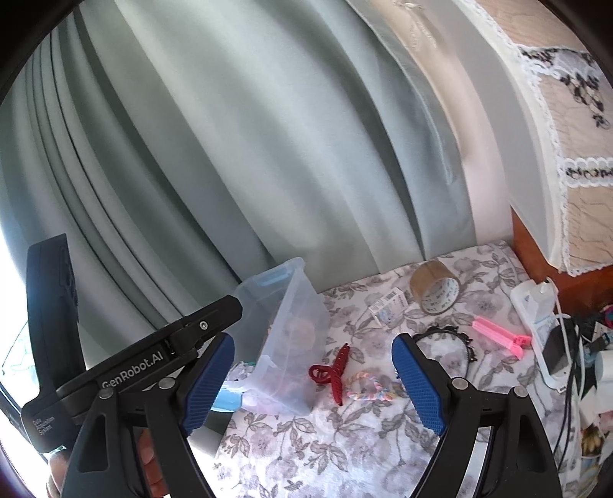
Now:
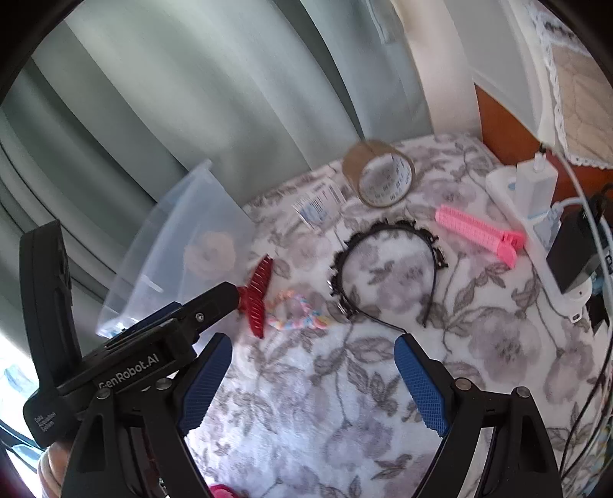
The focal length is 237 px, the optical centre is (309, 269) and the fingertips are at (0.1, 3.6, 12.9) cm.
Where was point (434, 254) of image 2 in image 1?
[468, 352]
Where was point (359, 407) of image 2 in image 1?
[411, 451]
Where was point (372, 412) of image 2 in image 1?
[420, 454]
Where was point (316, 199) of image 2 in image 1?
[388, 305]
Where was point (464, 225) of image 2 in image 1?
[490, 331]
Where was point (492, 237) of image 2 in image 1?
[508, 340]
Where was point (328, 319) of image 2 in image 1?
[393, 394]
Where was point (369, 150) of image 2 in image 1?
[431, 273]
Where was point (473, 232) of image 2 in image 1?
[496, 336]
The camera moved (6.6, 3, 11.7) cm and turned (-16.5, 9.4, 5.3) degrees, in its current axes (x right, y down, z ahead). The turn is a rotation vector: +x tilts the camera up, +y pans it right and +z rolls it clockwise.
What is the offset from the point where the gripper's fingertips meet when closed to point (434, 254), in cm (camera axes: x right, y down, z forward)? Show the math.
Same point in image 1: (468, 352)
Lens distortion: too large to triangulate
Depth by eye ≈ 22.7 cm
Right of the camera ≈ 13.3 cm
Down from the camera ≈ -1.5 cm
From the fingertips = (right, down, depth) − fingertips = (13.3, -1.5, 22.7) − (0.1, 3.6, 12.9) = (13.2, -5.1, 9.8) cm
If I closed now, would that point be between the fingertips? no
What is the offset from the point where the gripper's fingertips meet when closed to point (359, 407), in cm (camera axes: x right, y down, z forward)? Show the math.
Same point in image 1: (411, 451)
Lens distortion: too large to triangulate
Depth by eye ≈ 18.6 cm
Right of the camera ≈ 4.6 cm
Down from the camera ≈ 12.6 cm
From the fingertips = (right, down, depth) − fingertips = (4.6, 12.6, 18.6) − (0.1, 3.6, 12.9) = (4.5, 9.0, 5.7) cm
If I closed now, would that point be between the fingertips? no
